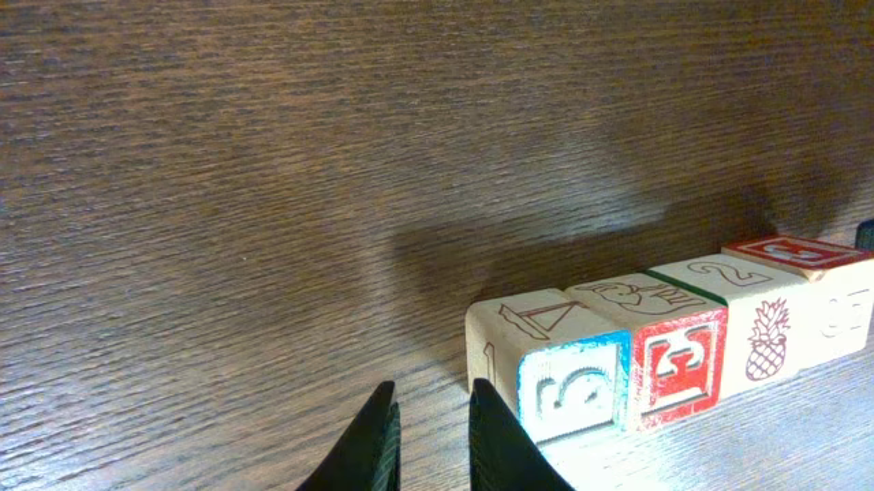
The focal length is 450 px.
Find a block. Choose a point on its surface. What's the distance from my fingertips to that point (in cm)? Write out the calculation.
Where the fingertips would meet: at (433, 403), depth ~ 9.5 cm
Block: at (672, 319), depth ~ 10.7 cm
Ahead = object depth - fingertip depth = 10.7 - 9.5 = 1.2 cm
Right of the fingertips ~ 5.8 cm
Down from the fingertips ~ -1.6 cm
Distance = sqrt(ahead**2 + right**2 + down**2) = sqrt(1.2**2 + 5.8**2 + (-1.6)**2) = 6.1 cm
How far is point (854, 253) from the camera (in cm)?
13.2
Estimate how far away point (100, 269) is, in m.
0.093
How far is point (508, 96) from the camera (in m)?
0.113
